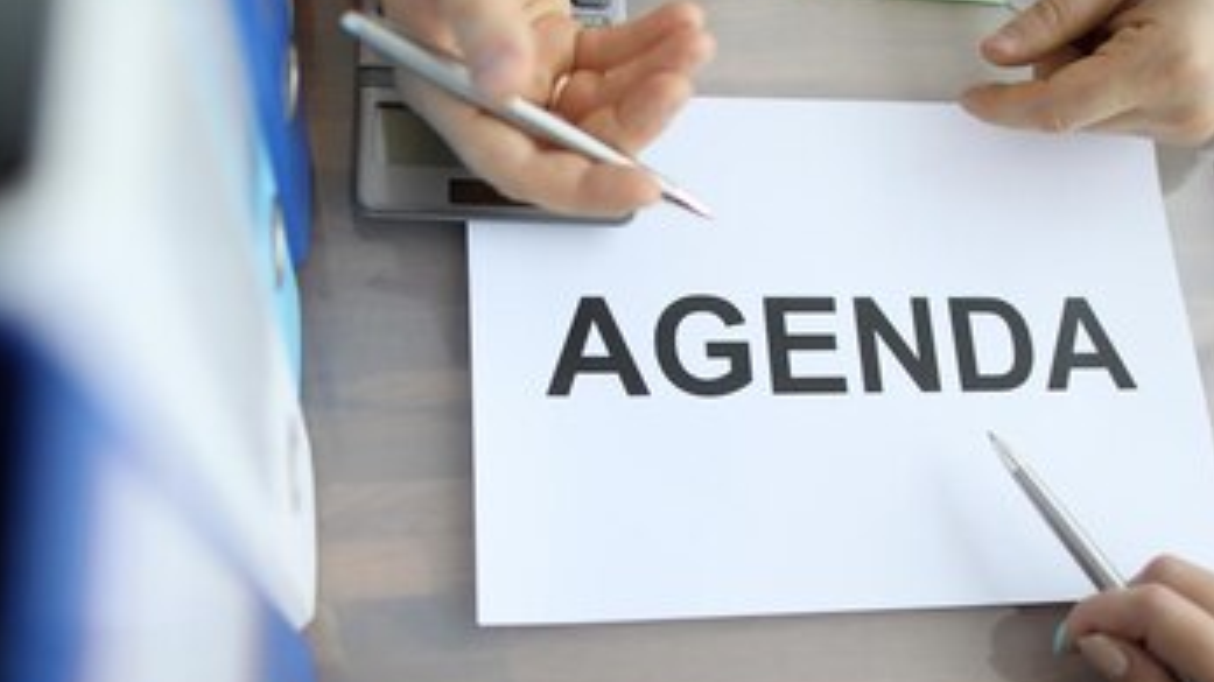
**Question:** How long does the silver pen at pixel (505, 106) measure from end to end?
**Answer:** Approximately 4.9in.

